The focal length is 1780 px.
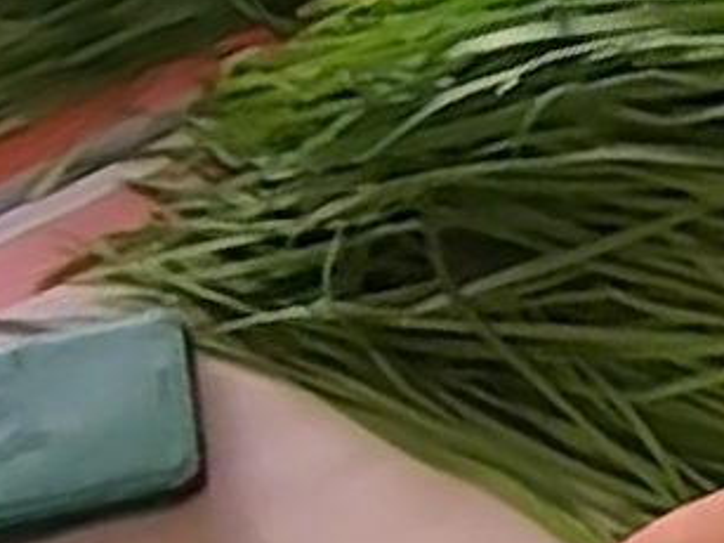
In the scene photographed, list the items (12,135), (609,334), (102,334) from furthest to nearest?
(12,135) > (102,334) > (609,334)

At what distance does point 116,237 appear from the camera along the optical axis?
640 mm

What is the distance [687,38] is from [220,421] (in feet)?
0.640

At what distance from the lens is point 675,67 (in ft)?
1.630

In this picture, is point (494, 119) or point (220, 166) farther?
point (220, 166)

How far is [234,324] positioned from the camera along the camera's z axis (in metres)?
0.590

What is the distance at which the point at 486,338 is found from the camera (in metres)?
0.541

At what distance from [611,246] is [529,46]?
6.9 centimetres

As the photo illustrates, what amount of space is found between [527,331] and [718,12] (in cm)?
11.2

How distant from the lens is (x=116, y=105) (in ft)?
2.293

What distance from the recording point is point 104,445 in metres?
0.548

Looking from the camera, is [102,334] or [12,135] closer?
[102,334]

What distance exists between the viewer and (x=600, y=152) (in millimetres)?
510

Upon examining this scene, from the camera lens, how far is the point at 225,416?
578mm

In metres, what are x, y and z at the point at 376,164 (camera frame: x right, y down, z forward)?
(0.005, -0.034, 0.569)

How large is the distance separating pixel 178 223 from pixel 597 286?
17.8 cm

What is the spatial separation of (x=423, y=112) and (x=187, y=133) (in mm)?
139

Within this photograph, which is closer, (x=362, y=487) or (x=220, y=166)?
(x=362, y=487)

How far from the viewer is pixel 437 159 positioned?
55.2cm

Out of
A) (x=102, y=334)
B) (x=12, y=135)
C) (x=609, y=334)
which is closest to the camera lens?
(x=609, y=334)

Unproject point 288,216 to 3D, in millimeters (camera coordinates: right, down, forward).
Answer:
(-24, -18, 597)

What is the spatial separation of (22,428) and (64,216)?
12.0 cm

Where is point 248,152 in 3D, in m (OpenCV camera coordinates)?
(-0.039, -0.042, 0.633)
